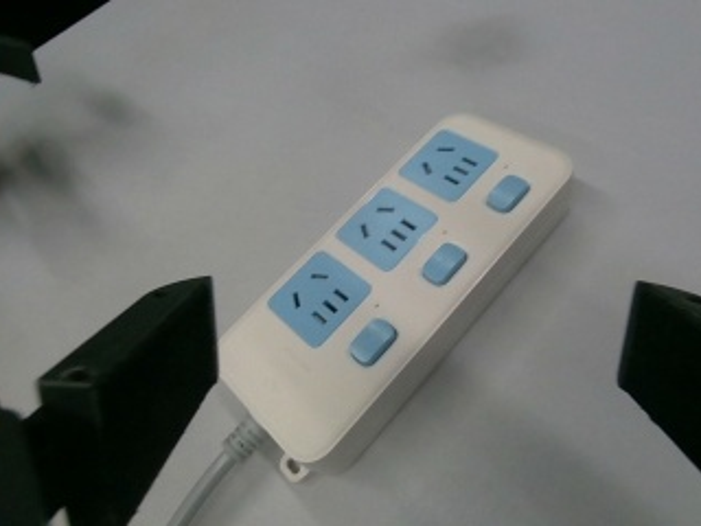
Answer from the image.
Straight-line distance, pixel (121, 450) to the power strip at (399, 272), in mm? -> 138mm
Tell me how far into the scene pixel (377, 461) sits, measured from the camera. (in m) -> 0.186m
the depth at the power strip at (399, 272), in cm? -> 19.3cm
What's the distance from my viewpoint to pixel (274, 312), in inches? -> 7.9in
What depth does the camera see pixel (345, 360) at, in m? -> 0.180m
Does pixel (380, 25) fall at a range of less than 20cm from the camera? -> Nope
